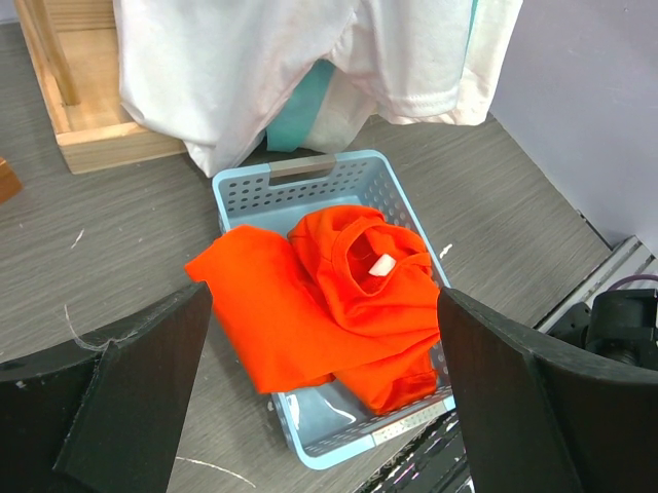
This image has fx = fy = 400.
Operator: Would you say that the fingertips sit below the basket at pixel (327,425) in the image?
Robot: No.
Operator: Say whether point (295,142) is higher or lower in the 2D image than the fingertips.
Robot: Higher.
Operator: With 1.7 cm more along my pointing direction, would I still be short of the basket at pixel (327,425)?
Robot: Yes.
